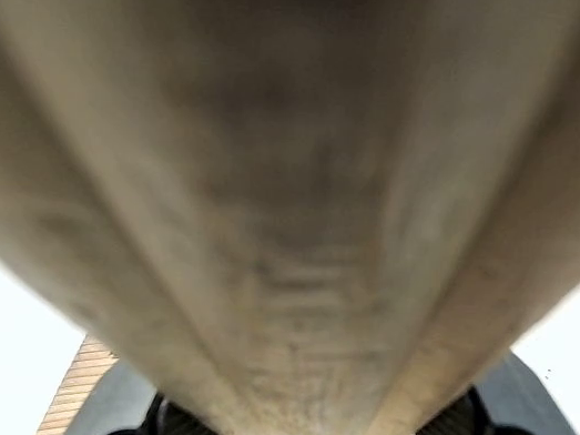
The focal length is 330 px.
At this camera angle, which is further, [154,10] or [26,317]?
[26,317]

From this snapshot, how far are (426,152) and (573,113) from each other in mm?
14

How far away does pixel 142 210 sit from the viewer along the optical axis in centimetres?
4.0

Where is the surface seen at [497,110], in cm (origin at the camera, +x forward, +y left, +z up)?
(3.3, -2.0, 1.0)

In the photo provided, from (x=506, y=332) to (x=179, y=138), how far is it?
50mm

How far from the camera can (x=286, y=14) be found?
0.033m

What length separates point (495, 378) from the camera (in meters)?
0.051

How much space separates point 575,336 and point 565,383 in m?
0.035

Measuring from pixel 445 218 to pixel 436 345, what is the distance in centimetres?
2.1

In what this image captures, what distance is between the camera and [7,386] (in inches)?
10.08

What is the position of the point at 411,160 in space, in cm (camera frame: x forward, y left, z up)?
(3.5, -1.2, 0.6)

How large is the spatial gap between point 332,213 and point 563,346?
0.801ft

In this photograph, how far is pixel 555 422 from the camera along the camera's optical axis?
45 mm

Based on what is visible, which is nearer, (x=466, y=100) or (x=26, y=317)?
(x=466, y=100)

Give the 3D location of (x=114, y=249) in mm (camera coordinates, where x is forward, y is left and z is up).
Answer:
(42, 21, -4)

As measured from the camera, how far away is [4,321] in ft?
1.030

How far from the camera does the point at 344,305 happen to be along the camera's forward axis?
1.70 inches

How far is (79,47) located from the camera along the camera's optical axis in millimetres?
36

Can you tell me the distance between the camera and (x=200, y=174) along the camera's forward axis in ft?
0.121
